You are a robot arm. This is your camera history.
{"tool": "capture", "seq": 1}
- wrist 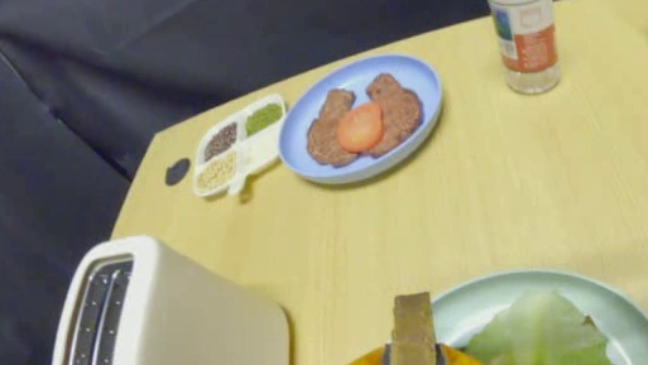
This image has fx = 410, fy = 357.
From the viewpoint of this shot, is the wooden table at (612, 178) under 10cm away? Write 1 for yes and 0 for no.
0
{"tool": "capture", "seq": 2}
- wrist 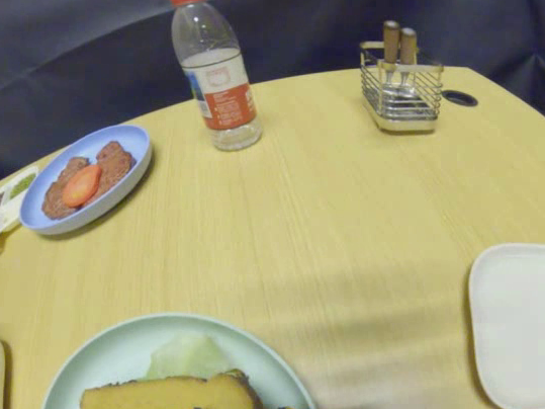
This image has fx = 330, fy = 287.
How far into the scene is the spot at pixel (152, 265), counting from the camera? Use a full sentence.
From the viewpoint of this photo, the spot at pixel (152, 265) is 27.5cm away.
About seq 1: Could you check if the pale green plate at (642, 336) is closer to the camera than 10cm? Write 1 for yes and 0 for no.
0
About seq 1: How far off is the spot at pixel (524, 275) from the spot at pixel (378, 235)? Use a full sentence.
The estimated distance from the spot at pixel (524, 275) to the spot at pixel (378, 235) is 14.7cm.
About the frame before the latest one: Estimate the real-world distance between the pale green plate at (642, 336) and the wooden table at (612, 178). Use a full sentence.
Between the pale green plate at (642, 336) and the wooden table at (612, 178), the distance is 16.9cm.
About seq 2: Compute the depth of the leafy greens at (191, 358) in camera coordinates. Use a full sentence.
Measured from the camera, the leafy greens at (191, 358) are 18.3cm away.
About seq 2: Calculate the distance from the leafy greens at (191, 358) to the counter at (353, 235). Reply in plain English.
Straight-line distance, the leafy greens at (191, 358) to the counter at (353, 235): 17.3cm.
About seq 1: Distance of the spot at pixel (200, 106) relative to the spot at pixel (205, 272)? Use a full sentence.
The spot at pixel (205, 272) and the spot at pixel (200, 106) are 61.8cm apart.
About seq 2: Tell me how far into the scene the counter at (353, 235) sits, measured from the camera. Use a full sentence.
The range from the camera to the counter at (353, 235) is 27.3cm.
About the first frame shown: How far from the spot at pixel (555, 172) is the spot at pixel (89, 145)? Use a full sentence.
In the real scene, the spot at pixel (89, 145) and the spot at pixel (555, 172) are separated by 95.1cm, point to point.
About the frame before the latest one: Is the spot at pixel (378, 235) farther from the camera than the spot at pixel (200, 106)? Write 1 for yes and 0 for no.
0
